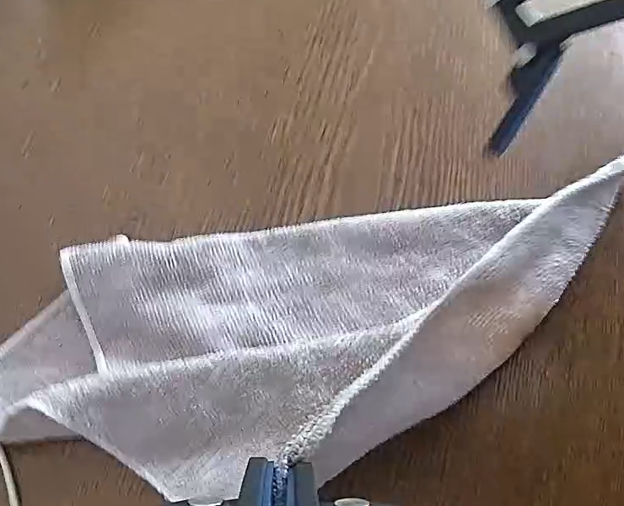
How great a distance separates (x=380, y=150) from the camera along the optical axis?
1.158ft

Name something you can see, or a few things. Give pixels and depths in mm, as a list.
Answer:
- grey towel (291, 314): 311 mm

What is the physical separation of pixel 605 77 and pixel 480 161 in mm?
119

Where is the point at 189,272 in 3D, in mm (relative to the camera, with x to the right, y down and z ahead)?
(-63, 9, 324)

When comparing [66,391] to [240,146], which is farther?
[240,146]

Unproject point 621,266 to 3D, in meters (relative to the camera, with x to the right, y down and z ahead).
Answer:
(0.165, 0.003, 0.312)

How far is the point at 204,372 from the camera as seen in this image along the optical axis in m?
0.300

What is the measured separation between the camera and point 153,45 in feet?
1.336

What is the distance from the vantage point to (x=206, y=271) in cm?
32.3

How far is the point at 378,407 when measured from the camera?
0.893 ft

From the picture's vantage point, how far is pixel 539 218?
313 mm

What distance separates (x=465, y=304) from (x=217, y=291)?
0.123 meters

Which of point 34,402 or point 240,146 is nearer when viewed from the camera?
point 34,402

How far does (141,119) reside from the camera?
376 mm

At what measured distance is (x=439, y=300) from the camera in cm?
30.3

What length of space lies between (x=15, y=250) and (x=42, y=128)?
0.295 ft

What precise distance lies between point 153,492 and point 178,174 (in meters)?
0.175
